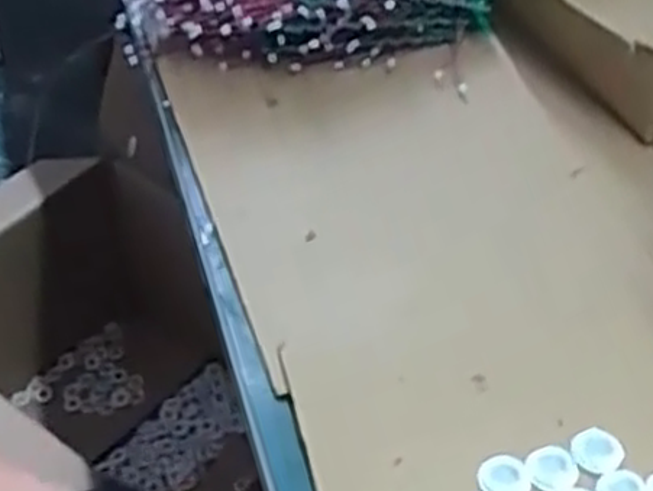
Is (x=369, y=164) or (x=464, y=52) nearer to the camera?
(x=369, y=164)

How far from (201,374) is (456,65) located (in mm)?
774

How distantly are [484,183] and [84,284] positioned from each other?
31.73 inches

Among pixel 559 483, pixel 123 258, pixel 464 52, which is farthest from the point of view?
pixel 123 258

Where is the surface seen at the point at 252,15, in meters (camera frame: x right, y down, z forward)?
(-0.044, -0.138, 0.626)

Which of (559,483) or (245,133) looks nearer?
(559,483)

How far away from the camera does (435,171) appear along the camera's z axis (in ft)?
2.012

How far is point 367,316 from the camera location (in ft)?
1.791

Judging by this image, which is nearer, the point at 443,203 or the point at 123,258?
the point at 443,203

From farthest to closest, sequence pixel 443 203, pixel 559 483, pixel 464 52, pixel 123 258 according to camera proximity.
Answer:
pixel 123 258 > pixel 464 52 > pixel 443 203 > pixel 559 483

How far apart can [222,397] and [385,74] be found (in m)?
0.742

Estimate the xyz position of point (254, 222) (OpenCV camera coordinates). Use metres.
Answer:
(-0.039, -0.012, 0.562)

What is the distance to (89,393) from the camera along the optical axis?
133.2 cm

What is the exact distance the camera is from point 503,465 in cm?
45.3

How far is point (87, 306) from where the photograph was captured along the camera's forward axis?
134.0cm

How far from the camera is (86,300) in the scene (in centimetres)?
133.2

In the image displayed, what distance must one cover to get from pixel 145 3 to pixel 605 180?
0.979ft

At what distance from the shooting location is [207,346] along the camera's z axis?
4.689 ft

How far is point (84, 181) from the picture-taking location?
1.210 meters

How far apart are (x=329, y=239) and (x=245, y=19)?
0.153m

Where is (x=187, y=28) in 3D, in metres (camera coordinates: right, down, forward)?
(-0.084, -0.132, 0.636)

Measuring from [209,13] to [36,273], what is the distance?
0.732m

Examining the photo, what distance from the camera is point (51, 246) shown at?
1.231 metres
